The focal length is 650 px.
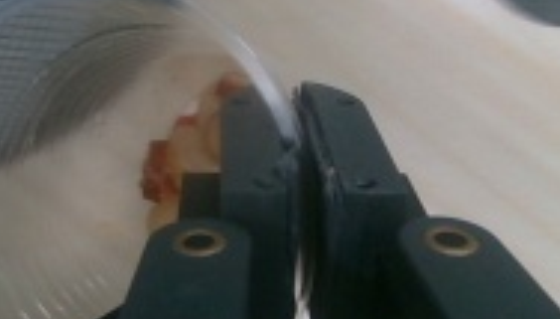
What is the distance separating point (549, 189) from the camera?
210 mm

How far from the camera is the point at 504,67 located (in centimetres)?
22.2

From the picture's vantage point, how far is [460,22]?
226mm

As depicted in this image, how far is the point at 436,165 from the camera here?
208mm

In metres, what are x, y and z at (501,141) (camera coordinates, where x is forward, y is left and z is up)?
(0.214, -0.070, 0.006)

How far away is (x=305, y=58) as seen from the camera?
0.215 m

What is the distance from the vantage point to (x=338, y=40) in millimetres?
218

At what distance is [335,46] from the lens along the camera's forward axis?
218mm

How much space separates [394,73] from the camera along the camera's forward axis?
217 mm

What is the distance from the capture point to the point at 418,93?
0.215m

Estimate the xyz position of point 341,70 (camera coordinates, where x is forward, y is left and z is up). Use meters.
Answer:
(0.215, -0.020, 0.030)
